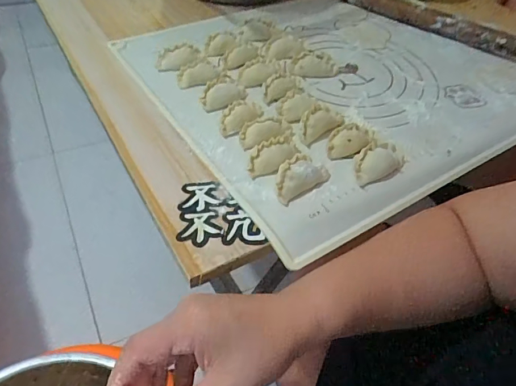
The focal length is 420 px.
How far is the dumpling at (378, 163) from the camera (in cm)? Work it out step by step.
Endpoints: (355, 179), (397, 148)
Actual span ~ 5.0 cm
Span in pixels = sqrt((397 - 355)**2 + (179 - 148)**2) = 52 px
Distance = focal length * actual span / span in pixels = 420 * 5.0 / 52 = 40.4 cm
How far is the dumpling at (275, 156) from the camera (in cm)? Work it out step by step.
Endpoints: (247, 170), (295, 143)
Actual span ~ 5.2 cm
Span in pixels = sqrt((295 - 247)**2 + (170 - 143)**2) = 55 px
Distance = focal length * actual span / span in pixels = 420 * 5.2 / 55 = 39.7 cm
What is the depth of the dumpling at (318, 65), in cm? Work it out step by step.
Endpoints: (293, 66), (338, 67)
Actual span ~ 5.6 cm
Span in pixels = sqrt((338 - 293)**2 + (67 - 66)**2) = 45 px
Distance = focal length * actual span / span in pixels = 420 * 5.6 / 45 = 52.3 cm
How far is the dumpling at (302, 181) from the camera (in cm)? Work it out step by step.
Endpoints: (277, 196), (325, 167)
Actual span ~ 5.2 cm
Span in pixels = sqrt((325 - 277)**2 + (196 - 167)**2) = 56 px
Distance = focal length * actual span / span in pixels = 420 * 5.2 / 56 = 39.0 cm
